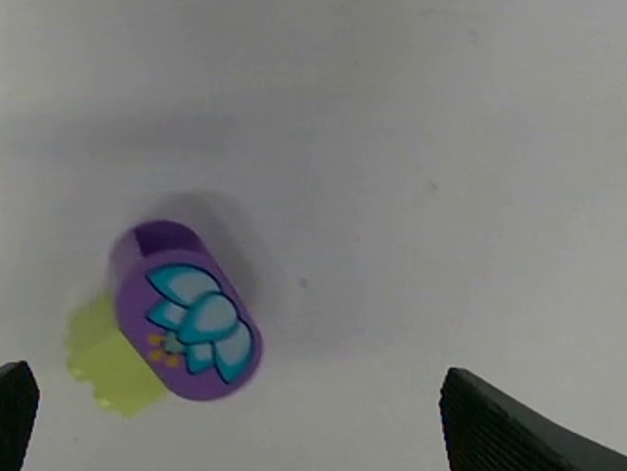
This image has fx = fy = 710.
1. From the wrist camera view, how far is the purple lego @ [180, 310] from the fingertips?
93 millimeters.
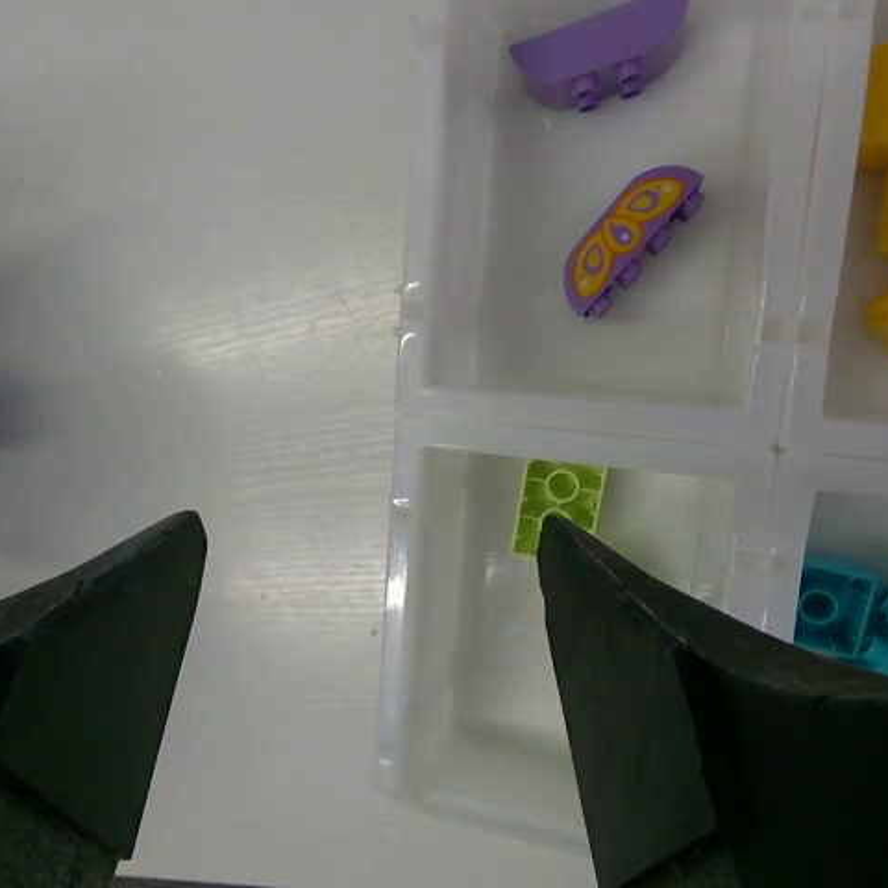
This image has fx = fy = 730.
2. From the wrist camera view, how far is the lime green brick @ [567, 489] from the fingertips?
156 millimeters.
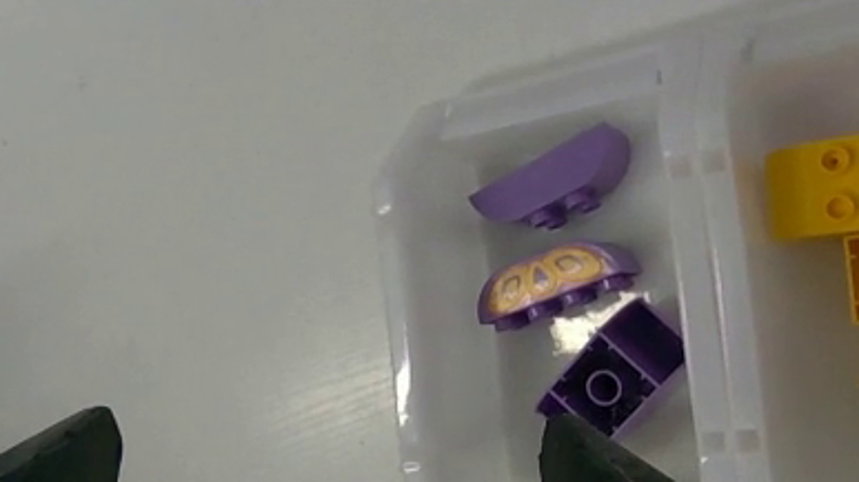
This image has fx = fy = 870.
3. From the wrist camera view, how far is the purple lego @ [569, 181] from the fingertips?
225 millimeters.
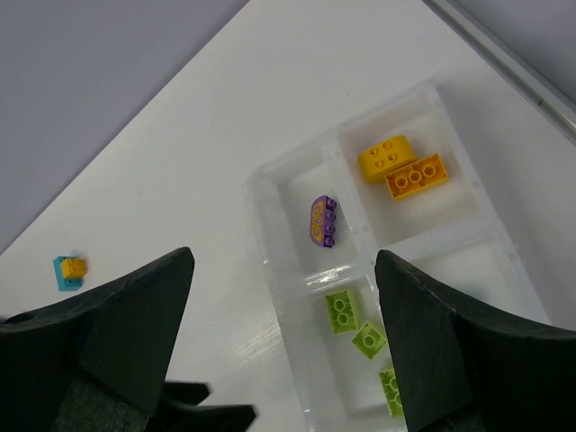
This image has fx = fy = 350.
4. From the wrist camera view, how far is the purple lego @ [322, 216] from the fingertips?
281 millimeters.
